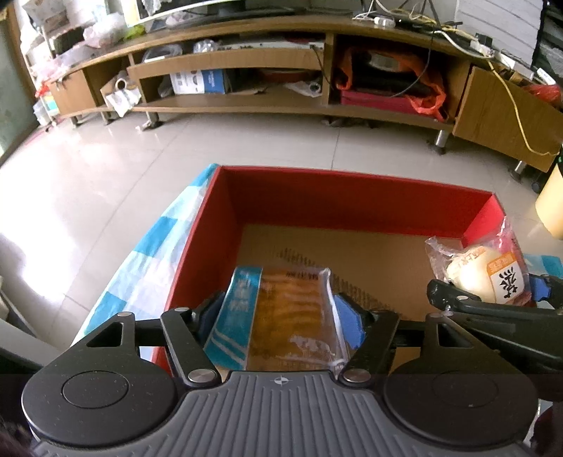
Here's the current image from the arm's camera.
How far is the tiled floor at pixel (105, 168) from where the picture was taken? Measure in inches. Round it.

32

How far does the camera sit from the long wooden TV cabinet at pixel (281, 102)? Measure in inches. Round it.

29

What's the range from the camera to the surface at (252, 182)? Measure in inches. Round it.

10

How far is the long wooden TV cabinet at pixel (281, 102) to the surface at (176, 31)? Measure in inches. Round it.

18

depth check: the surface at (442, 296) vs the surface at (133, 303), which is farther

surface at (133, 303)

